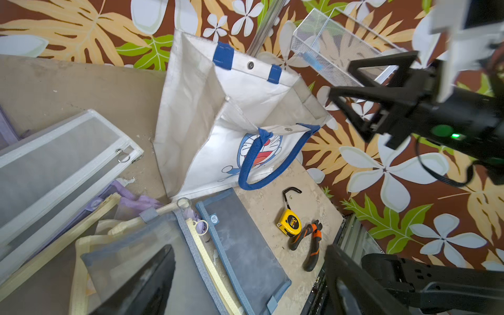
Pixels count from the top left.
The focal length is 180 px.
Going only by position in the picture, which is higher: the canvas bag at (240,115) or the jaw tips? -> the canvas bag at (240,115)
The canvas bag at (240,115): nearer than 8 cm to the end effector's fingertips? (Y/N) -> N
